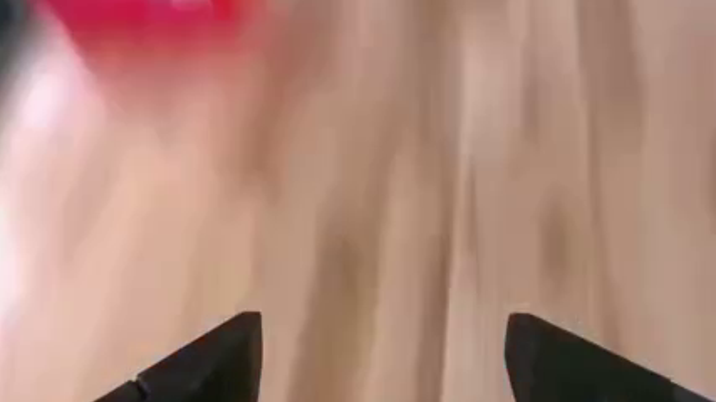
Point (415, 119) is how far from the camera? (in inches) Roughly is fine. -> About 15 in from the camera.
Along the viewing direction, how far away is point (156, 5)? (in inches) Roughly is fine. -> About 17 in.
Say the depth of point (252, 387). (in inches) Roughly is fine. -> 4 in, roughly.
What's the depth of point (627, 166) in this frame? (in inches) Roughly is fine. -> It's about 13 in away.
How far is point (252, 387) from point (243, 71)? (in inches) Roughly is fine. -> My estimate is 14 in.
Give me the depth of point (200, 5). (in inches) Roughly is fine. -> Close to 17 in.
